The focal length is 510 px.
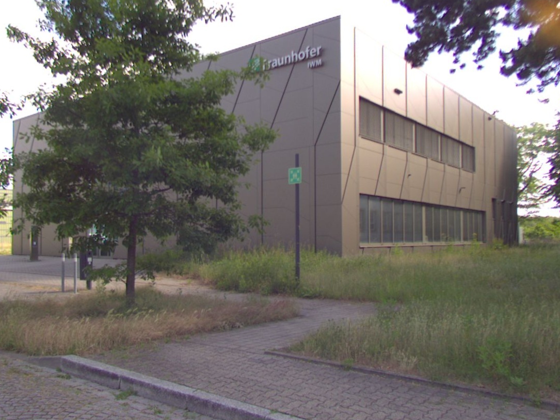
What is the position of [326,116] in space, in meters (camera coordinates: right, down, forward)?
(1.83, -3.69, 21.37)

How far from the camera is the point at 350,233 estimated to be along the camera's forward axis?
21.2 meters

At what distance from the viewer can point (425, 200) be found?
2779 centimetres

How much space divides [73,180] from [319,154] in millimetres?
13639

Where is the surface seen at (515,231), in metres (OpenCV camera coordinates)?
(18.79, 1.72, 44.14)

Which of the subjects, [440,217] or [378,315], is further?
[440,217]

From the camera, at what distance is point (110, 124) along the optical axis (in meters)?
7.71

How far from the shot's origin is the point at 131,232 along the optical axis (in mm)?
9530

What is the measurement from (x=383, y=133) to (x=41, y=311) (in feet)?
60.5

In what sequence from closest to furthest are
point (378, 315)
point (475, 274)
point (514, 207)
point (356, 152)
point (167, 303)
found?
point (378, 315), point (167, 303), point (475, 274), point (356, 152), point (514, 207)

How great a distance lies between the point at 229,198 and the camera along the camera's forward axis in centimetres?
872

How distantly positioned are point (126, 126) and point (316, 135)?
45.1ft

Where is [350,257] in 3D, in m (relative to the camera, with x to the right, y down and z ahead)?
(2.43, 1.62, 18.46)

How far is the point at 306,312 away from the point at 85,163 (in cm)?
509

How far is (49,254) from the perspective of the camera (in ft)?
109

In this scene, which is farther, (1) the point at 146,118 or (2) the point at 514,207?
(2) the point at 514,207

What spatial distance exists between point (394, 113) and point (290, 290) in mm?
14651

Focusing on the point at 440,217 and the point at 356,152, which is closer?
the point at 356,152

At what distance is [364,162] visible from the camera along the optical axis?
74.8ft

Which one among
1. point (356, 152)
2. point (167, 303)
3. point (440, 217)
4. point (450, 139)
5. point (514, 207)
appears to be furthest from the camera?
point (440, 217)

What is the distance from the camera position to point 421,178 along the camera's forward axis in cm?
2813

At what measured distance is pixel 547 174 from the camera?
50357 millimetres

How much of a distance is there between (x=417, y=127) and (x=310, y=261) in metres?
13.6
